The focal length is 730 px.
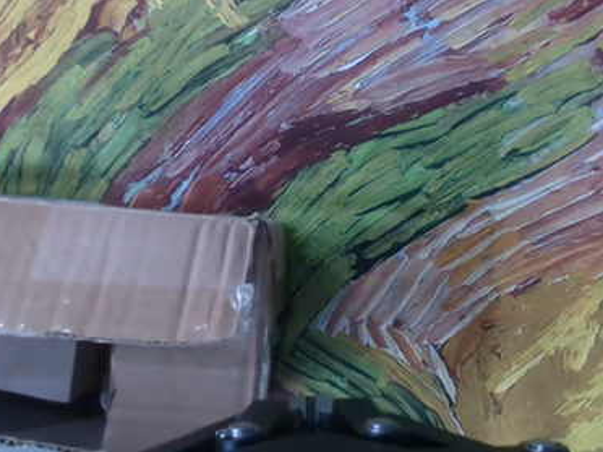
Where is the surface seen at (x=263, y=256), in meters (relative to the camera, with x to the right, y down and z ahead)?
(-0.015, 0.012, 0.288)

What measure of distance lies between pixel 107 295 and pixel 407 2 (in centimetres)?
25.9

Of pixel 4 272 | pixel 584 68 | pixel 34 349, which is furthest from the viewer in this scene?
pixel 584 68

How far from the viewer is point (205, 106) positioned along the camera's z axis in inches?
16.90

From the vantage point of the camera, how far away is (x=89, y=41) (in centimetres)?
43.0

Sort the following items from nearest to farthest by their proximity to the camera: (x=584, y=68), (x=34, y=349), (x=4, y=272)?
(x=4, y=272) < (x=34, y=349) < (x=584, y=68)

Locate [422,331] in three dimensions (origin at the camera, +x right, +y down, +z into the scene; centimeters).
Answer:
(7.1, 6.1, 42.7)

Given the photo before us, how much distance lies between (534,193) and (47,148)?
285 mm

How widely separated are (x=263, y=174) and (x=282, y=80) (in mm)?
56

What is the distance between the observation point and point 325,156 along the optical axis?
42.8cm

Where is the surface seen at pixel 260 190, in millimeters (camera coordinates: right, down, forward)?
(-24, -21, 429)

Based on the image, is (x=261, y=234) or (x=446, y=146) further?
(x=446, y=146)

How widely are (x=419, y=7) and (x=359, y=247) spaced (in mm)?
145

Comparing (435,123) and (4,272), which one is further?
(435,123)

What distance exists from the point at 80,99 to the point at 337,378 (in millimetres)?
221

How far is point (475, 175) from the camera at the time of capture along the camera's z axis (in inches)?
16.77

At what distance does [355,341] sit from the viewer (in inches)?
16.86

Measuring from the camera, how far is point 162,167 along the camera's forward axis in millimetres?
430

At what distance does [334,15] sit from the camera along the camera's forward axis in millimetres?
427

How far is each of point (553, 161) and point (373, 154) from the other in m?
0.106

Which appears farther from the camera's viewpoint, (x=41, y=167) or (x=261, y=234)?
(x=41, y=167)

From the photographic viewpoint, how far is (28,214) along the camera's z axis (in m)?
0.285

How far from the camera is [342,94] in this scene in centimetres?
42.7
